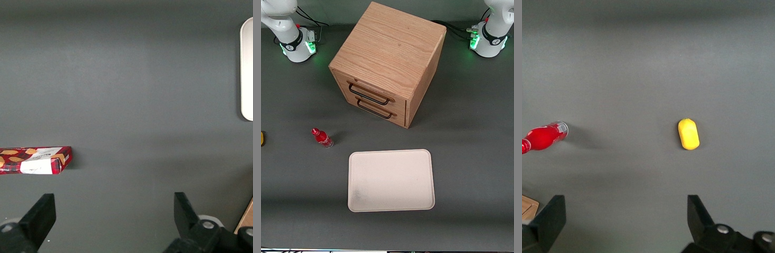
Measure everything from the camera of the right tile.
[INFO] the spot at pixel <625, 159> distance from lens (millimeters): 572
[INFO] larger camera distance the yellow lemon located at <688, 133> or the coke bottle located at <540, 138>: yellow lemon
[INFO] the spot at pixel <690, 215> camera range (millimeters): 132
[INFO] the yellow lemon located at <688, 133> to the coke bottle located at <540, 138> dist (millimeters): 339
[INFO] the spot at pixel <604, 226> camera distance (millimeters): 606
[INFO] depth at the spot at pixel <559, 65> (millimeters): 526
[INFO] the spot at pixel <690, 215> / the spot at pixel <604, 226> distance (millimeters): 554
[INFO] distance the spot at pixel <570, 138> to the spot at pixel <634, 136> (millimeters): 177
